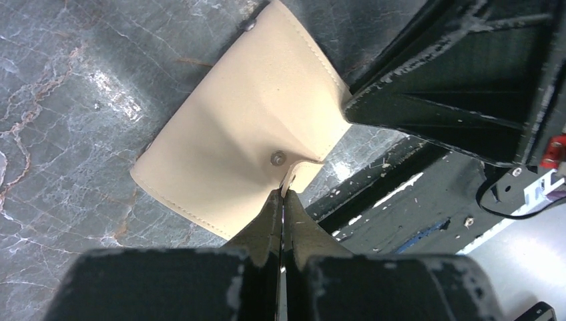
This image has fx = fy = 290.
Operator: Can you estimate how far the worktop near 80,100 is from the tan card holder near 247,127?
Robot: Straight-line distance, the tan card holder near 247,127 to the worktop near 80,100: 76 millimeters.
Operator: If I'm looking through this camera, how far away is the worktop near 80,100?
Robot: The estimated depth of the worktop near 80,100 from the camera is 129 millimeters.
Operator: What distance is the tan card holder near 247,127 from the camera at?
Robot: The tan card holder near 247,127 is at a depth of 147 millimeters.
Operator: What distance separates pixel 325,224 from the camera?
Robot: The camera sees pixel 325,224 at a depth of 216 millimeters.
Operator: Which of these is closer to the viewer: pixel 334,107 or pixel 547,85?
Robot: In this photo, of pixel 334,107 and pixel 547,85, the one closer to the camera is pixel 547,85.
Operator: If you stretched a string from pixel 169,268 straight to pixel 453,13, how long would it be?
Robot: Pixel 453,13 lies at a distance from pixel 169,268 of about 104 millimeters.
